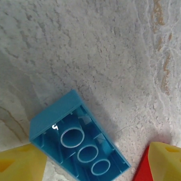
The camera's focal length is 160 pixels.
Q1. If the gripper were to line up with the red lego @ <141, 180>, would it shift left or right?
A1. right

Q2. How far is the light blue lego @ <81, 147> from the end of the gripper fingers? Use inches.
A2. roughly 0.4 inches

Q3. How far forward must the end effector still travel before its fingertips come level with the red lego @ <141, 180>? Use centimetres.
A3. roughly 2.5 centimetres

